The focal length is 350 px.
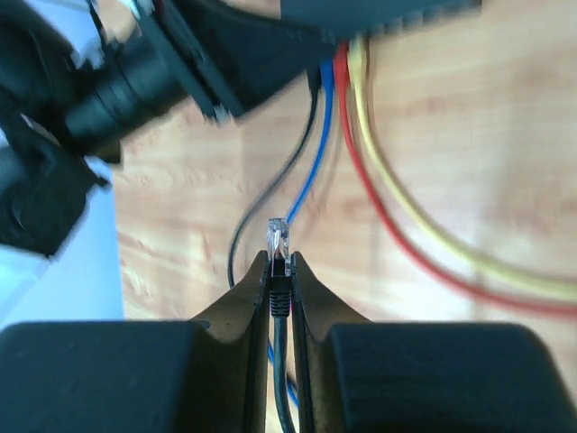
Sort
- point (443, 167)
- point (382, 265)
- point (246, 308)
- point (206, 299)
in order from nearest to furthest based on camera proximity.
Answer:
1. point (246, 308)
2. point (443, 167)
3. point (382, 265)
4. point (206, 299)

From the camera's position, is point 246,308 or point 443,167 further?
point 443,167

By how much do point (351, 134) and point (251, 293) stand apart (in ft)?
0.765

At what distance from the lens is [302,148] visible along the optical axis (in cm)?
34.2

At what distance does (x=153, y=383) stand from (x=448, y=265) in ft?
0.876

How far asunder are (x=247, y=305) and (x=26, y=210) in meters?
0.209

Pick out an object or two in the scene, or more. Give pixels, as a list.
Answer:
- black cable (281, 381)
- plug (278, 238)

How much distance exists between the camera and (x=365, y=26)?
25.9 cm

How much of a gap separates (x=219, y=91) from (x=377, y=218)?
16.2cm

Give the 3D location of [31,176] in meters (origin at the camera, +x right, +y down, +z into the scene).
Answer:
(-0.162, -0.025, 0.220)

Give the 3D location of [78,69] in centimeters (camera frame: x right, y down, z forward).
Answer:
(-13.7, -9.6, 22.9)

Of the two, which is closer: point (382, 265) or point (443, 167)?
point (443, 167)

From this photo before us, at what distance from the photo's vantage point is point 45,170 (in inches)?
8.78

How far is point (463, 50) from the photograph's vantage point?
0.769 ft

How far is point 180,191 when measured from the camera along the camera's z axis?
50.7 cm

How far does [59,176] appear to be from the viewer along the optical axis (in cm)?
22.8

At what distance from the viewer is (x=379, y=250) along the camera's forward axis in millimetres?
298

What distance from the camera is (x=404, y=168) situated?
0.274 m
